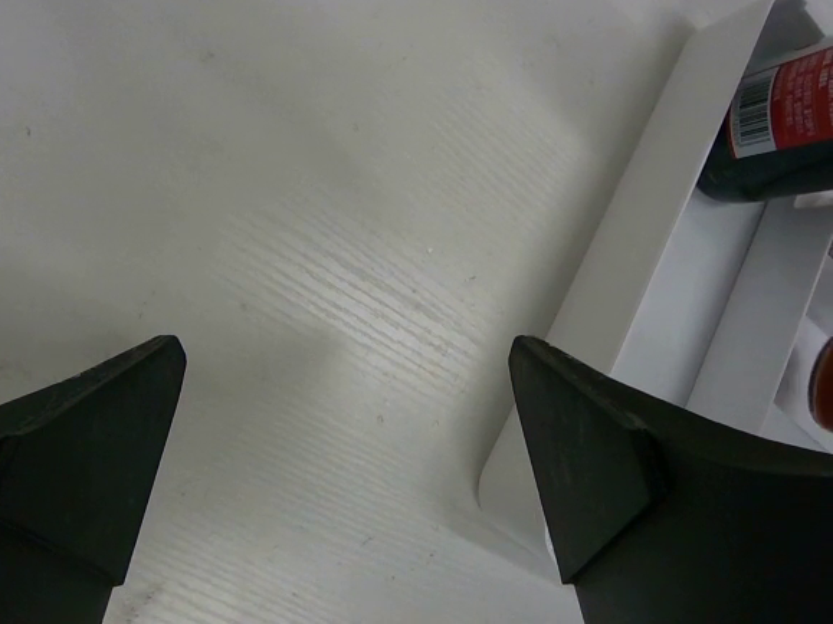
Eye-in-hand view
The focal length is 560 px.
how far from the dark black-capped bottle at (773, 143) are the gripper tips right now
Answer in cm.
Roughly 21.4 centimetres
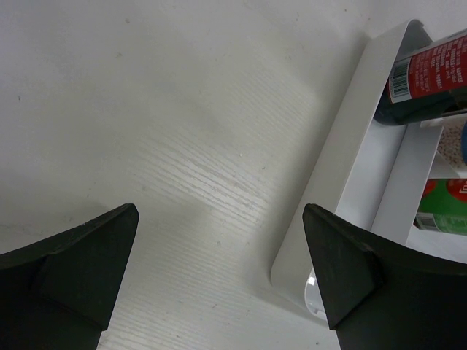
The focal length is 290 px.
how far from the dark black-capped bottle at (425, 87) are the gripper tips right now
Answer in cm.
Roughly 20.3 centimetres
